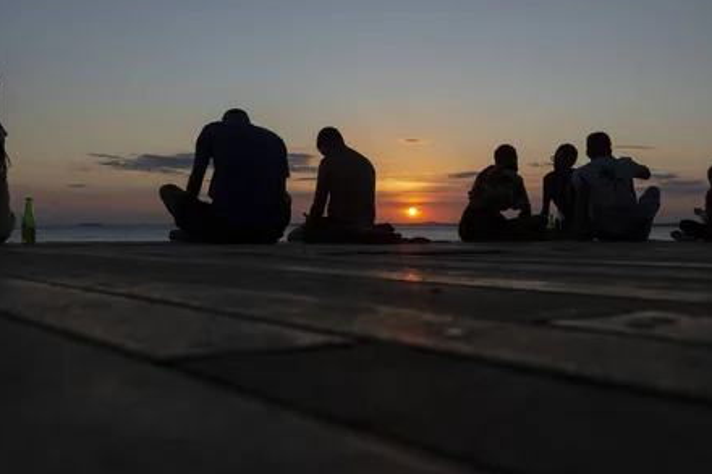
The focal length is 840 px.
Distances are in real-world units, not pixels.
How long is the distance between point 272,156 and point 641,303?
5.83 meters

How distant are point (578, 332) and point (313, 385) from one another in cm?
43

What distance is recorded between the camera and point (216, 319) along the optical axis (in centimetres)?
123

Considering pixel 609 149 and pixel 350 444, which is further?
pixel 609 149

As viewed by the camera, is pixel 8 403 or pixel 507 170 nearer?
pixel 8 403

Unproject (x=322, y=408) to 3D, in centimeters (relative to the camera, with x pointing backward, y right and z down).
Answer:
(-67, -3, 14)

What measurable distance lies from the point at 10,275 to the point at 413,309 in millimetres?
1500

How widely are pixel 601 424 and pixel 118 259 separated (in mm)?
3206

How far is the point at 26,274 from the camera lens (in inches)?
97.9

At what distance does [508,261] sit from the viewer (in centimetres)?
310

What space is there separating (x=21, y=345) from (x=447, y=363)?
0.53 m

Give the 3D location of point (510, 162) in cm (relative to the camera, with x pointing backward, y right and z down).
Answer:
(-826, 153, -74)

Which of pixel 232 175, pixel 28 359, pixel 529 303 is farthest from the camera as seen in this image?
pixel 232 175

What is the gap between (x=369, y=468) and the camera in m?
0.51

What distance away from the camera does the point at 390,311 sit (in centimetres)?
134

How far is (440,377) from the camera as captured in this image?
78cm

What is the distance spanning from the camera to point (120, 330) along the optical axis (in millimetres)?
1123

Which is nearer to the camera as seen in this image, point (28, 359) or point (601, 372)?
point (601, 372)

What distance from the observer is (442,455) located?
538 mm

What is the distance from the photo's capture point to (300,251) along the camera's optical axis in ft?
14.9

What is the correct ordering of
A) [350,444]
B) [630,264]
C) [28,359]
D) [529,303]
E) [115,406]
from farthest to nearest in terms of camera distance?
[630,264] > [529,303] > [28,359] > [115,406] > [350,444]

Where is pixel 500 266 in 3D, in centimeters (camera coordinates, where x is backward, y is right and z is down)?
(-274, 48, 10)

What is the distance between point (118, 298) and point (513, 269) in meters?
1.30
